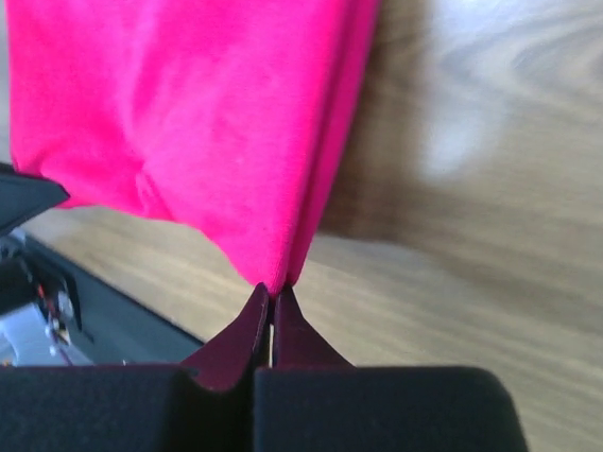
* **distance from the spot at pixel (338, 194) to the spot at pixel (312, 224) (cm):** 2.4
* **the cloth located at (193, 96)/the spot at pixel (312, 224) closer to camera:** spot at pixel (312, 224)
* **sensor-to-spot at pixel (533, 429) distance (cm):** 15.9
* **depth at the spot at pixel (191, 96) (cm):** 19.6
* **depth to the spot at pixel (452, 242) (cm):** 15.3
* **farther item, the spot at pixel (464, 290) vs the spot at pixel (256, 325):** spot at pixel (464, 290)
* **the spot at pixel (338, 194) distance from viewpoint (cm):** 17.7
